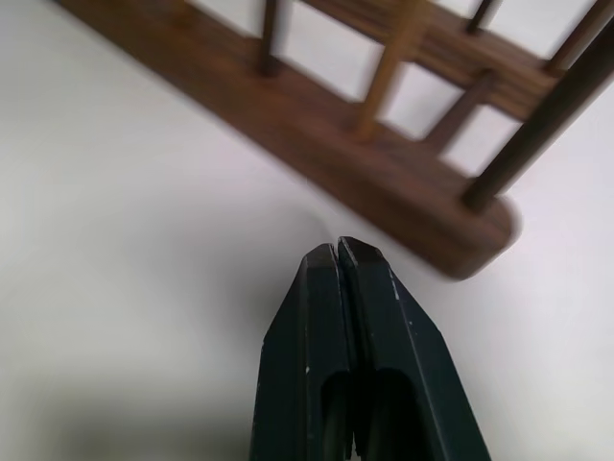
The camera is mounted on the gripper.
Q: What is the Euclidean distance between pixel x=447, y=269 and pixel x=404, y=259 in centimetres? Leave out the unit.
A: 1.3
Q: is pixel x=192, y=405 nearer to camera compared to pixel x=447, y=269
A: yep
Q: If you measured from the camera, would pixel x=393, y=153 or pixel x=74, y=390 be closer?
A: pixel x=74, y=390
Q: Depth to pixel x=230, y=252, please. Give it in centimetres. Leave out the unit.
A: 10.5
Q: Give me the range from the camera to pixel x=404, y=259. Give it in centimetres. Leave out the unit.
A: 11.3
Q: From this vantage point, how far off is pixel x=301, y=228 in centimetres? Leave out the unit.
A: 11.5
